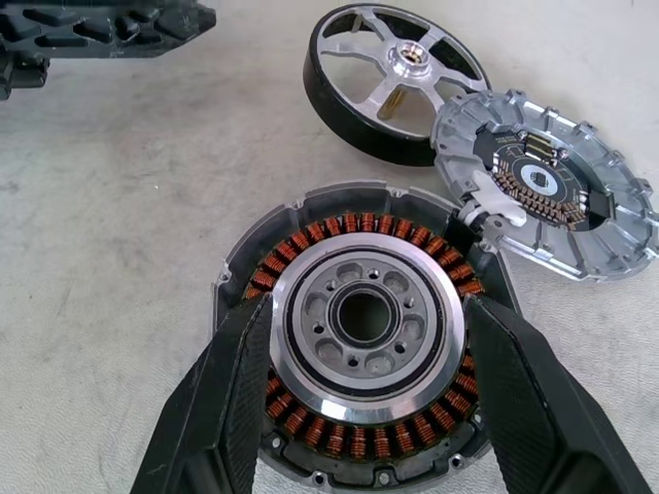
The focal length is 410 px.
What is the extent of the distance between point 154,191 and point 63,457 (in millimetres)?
102

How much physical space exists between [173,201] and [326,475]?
12.2 centimetres

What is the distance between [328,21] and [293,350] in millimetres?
143

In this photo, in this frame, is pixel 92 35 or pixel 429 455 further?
pixel 92 35

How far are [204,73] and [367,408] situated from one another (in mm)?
186

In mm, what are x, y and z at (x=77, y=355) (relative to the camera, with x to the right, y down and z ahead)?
(-86, 39, 140)

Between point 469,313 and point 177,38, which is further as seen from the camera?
point 177,38

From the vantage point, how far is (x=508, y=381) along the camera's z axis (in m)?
0.077

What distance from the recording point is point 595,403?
2.64 inches

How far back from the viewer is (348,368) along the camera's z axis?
11.6cm

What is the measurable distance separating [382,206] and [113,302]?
10.5 cm

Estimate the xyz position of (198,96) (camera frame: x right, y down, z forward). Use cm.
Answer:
(-6.3, -7.5, 20.3)

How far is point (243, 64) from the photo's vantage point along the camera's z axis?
21.6cm

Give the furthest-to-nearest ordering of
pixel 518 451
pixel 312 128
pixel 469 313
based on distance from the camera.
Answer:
pixel 312 128, pixel 469 313, pixel 518 451

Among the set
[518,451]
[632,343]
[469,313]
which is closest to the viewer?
[518,451]

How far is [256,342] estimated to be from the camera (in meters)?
0.085

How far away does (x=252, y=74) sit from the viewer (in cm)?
21.2

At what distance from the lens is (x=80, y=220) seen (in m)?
0.168

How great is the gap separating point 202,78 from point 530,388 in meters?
0.205

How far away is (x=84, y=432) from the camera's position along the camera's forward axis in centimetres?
12.8

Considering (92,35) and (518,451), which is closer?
(518,451)

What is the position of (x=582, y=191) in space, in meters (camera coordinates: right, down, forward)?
(0.105, -0.022, 0.163)

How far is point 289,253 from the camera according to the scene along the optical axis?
0.131m
